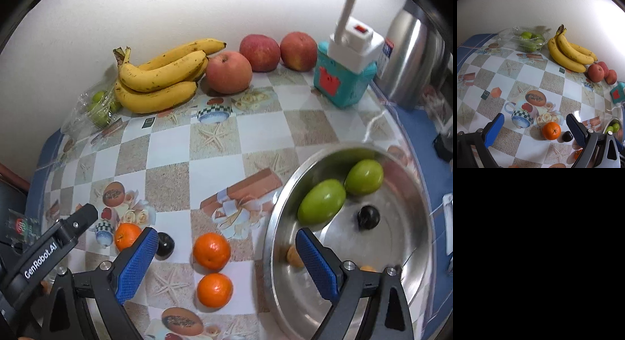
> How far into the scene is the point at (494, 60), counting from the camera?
Looks like 22 centimetres.
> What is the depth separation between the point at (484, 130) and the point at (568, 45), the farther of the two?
18 centimetres more distance.
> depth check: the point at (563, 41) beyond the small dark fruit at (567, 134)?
yes
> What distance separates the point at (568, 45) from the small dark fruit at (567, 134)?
Straight line: 26 centimetres.
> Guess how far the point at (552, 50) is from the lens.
About 25 centimetres from the camera.
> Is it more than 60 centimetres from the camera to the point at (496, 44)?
no
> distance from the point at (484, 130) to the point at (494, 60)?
~23 centimetres
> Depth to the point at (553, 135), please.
Estimated at 13 centimetres.
